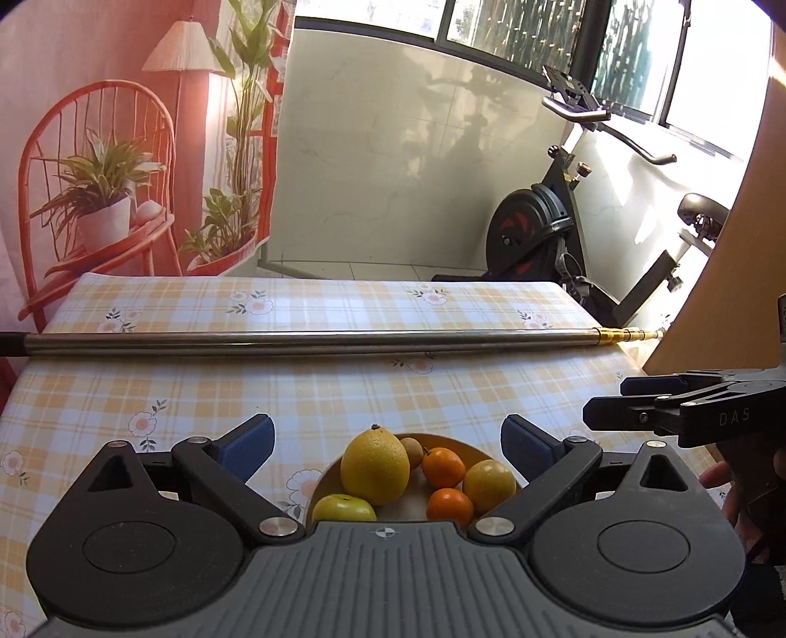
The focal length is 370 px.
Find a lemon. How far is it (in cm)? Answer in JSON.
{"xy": [375, 462], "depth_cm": 26.5}
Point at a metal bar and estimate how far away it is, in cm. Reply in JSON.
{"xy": [358, 342], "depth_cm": 42.8}
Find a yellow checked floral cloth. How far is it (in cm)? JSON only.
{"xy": [116, 402], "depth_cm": 30.5}
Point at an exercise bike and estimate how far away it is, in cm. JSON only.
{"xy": [533, 240], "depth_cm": 125.9}
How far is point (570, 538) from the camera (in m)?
0.052
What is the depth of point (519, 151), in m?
1.492
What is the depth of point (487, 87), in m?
1.272
